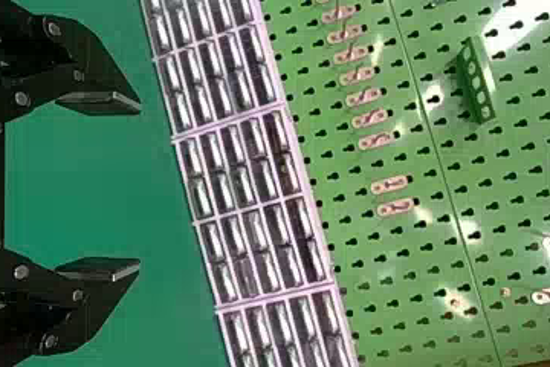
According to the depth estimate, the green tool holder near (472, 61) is 64 centimetres from the camera.
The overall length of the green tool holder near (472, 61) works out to 17 centimetres.
